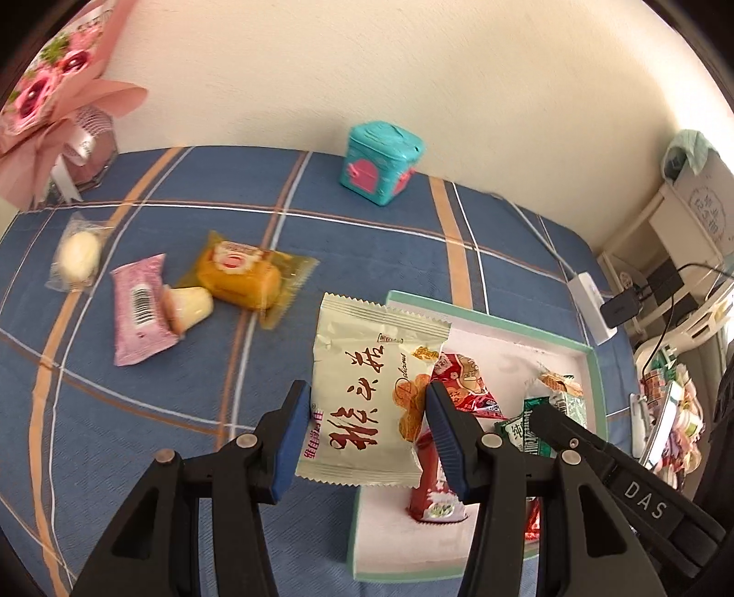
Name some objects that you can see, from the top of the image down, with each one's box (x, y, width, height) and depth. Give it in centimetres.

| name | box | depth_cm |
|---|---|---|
| teal plastic box | [340, 121, 85, 85] | 28.5 |
| yellow wrapped cake | [177, 231, 141, 98] | 20.1 |
| pink snack packet | [111, 254, 68, 112] | 17.0 |
| white power strip | [567, 272, 50, 72] | 34.0 |
| white rectangular tray | [349, 291, 258, 291] | 16.4 |
| red snack packet | [408, 353, 98, 170] | 16.6 |
| green snack packet | [495, 414, 29, 37] | 20.7 |

